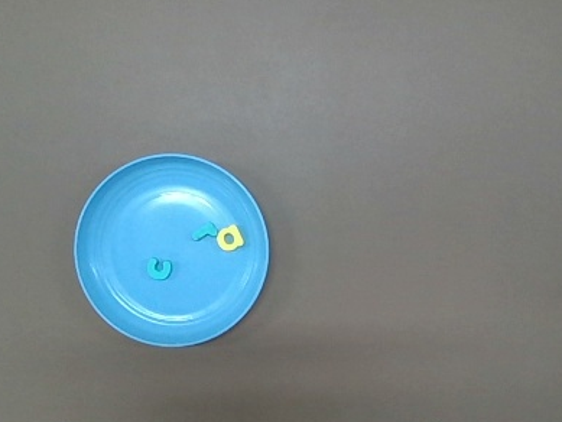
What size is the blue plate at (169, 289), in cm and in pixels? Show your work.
Real span ≈ 19.7 cm
Opposite edges: (171, 153), (171, 346)
Span in pixels = 346 - 153 = 193 px
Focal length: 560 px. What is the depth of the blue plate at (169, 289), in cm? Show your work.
Distance = focal length · real span / span in pixels = 560 · 19.7 / 193 = 57.2 cm
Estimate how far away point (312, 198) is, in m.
0.594
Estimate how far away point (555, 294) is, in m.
0.606
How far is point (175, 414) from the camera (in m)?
0.603
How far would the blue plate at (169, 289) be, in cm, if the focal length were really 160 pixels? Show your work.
Distance = focal length · real span / span in pixels = 160 · 19.7 / 193 = 16.3 cm
